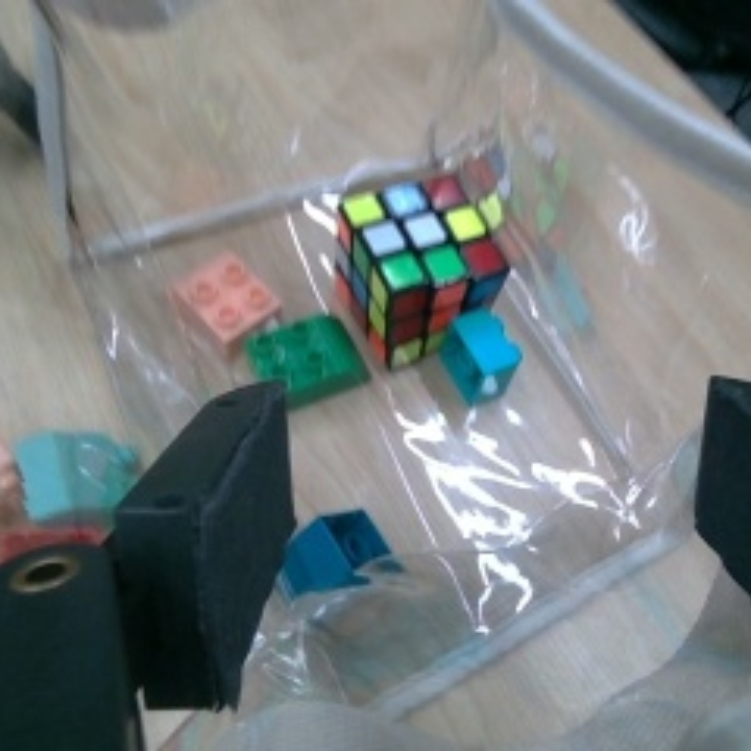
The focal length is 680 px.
> If the darker blue brick located at x=333, y=555 tows the small light blue brick located at x=486, y=358 behind it, which way is the pair heading in the image, left or right?
left
> To pan the camera from the darker blue brick located at x=333, y=555 toward the pale pink brick located at x=220, y=305, which way should it not turn, left or right?
right
> If this photo were mirrored left-to-right, would the pale pink brick located at x=220, y=305 then appear to the right of the small light blue brick located at x=486, y=358?
yes
